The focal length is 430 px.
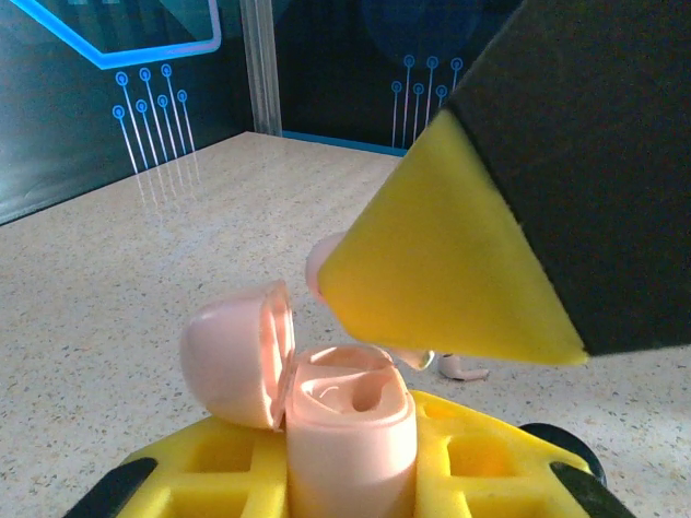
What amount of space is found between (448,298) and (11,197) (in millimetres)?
583

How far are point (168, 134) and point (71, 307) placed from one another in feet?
1.224

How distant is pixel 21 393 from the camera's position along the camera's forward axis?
27.4 centimetres

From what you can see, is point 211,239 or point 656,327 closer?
point 656,327

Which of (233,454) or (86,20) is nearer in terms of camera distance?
(233,454)

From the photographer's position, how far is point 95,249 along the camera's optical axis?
42.7cm

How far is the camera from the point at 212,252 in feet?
1.381

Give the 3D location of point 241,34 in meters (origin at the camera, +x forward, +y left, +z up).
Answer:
(0.714, 0.177, 0.380)

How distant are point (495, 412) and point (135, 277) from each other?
32.1 centimetres

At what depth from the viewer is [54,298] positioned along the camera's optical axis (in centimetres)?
35.9

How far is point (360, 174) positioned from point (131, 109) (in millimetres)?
326

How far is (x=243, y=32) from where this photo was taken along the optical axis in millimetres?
715

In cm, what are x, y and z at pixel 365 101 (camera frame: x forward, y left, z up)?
(70.4, -3.3, 26.2)

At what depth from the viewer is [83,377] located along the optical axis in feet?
0.935

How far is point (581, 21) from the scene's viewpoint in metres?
0.044

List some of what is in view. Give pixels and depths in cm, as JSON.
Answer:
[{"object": "pink charging case", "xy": [348, 419], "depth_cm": 5.8}]

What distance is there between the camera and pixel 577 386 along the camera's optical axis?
27.4cm

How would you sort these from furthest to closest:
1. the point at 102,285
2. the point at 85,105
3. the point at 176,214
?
the point at 85,105 > the point at 176,214 > the point at 102,285
